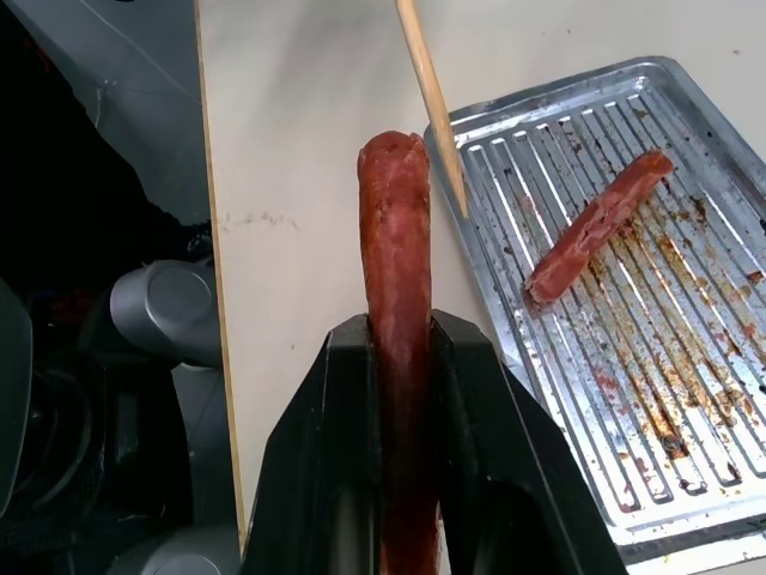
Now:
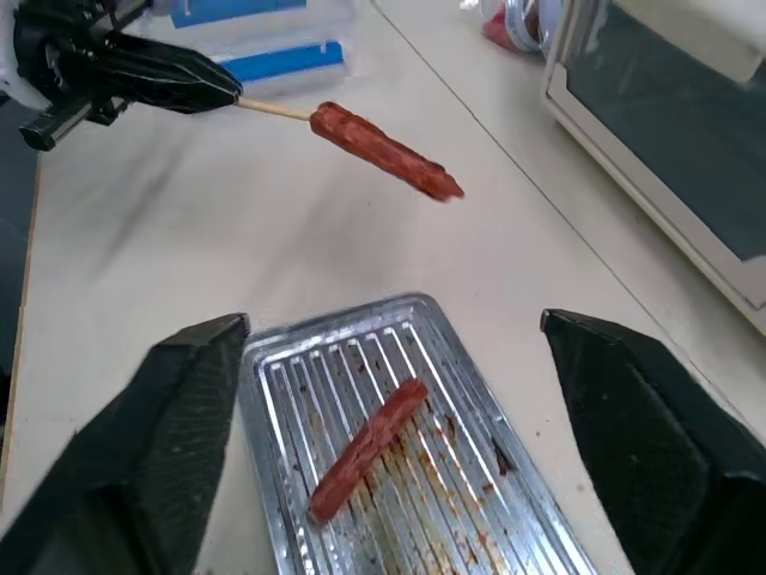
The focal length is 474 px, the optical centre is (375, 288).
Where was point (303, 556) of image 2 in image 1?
[523, 335]
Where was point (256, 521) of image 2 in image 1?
[463, 305]
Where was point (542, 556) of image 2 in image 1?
out of view
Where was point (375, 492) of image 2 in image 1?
[602, 279]
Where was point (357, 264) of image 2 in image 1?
[561, 34]
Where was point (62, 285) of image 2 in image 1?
[236, 88]
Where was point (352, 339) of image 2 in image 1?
[564, 116]
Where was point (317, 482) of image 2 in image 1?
[533, 264]
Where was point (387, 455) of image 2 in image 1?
[615, 240]
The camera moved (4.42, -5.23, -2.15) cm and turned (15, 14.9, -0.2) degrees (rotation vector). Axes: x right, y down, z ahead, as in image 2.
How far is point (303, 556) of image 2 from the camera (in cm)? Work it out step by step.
Match in image 1: (523, 335)
Lens distortion: small
With the camera's turn undone = (523, 335) rotated by (-15, -14.9, 0.2) degrees = (399, 462)
Parallax in x = 399 − 303 = 96 px
Pixels from centre = 399 − 375 = 24 px
Depth = (focal length × move right − pixels from centre × move ahead) / parallax = (474 × 4.42 − 24 × (-2.15)) / 96 = (2095.08 − (-51.6)) / 96 = 2146.68 / 96 = 22.4 cm
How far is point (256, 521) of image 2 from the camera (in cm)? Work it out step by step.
Match in image 1: (463, 305)
Lens distortion: small
With the camera's turn undone = (463, 305) rotated by (-15, -14.9, 0.2) degrees = (339, 433)
Parallax in y = 433 − 521 = -88 px
Pixels from centre = 433 − 288 = 145 px
Depth = (focal length × move down − pixels from centre × move ahead) / parallax = (474 × (-5.23) − 145 × (-2.15)) / (-88) = (-2479.02 − (-311.75)) / (-88) = -2167.27 / (-88) = 24.6 cm
